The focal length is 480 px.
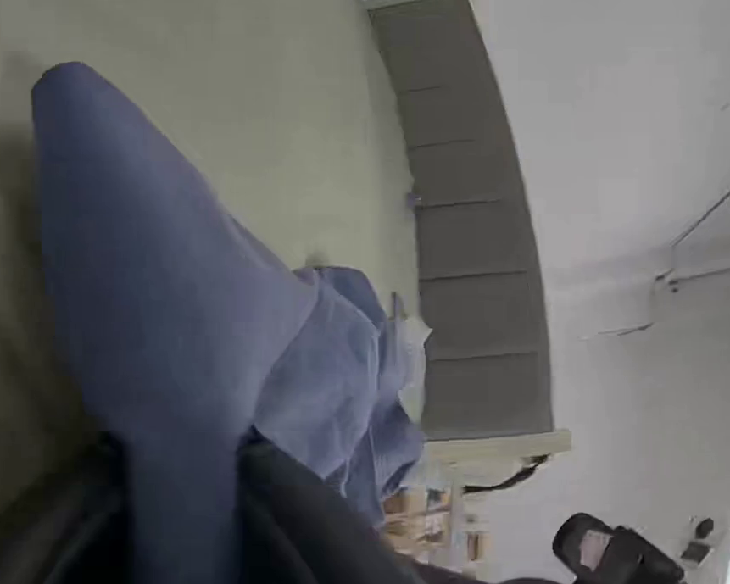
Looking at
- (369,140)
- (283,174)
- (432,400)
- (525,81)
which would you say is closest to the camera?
(283,174)

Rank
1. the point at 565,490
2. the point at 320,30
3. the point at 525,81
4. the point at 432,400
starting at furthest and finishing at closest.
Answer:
the point at 565,490, the point at 525,81, the point at 432,400, the point at 320,30

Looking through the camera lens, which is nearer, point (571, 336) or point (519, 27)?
point (519, 27)

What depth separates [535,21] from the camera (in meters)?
1.45

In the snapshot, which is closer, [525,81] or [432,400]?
[432,400]

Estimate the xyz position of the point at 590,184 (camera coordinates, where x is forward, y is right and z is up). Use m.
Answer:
(2.677, 1.362, 0.556)

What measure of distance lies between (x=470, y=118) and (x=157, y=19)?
3.483ft

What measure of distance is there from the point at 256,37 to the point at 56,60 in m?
0.19

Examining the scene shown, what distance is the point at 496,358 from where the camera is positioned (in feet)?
3.24

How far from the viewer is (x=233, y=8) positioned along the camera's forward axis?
0.22 meters

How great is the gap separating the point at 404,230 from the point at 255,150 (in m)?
0.71

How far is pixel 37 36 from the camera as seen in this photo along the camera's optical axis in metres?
0.09

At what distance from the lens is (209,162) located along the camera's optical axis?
0.18m

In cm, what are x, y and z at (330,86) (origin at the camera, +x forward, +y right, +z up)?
(47.4, -2.8, 21.2)

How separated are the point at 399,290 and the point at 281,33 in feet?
2.04

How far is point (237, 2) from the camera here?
0.23m

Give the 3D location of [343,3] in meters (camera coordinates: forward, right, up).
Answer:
(0.724, -0.007, 0.479)

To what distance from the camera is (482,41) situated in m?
1.17

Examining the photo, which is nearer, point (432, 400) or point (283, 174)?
point (283, 174)

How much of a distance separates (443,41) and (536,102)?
92.3cm

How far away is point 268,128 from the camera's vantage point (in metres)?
0.26

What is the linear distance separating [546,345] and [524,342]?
1.92 inches

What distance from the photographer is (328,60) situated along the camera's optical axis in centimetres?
48.8
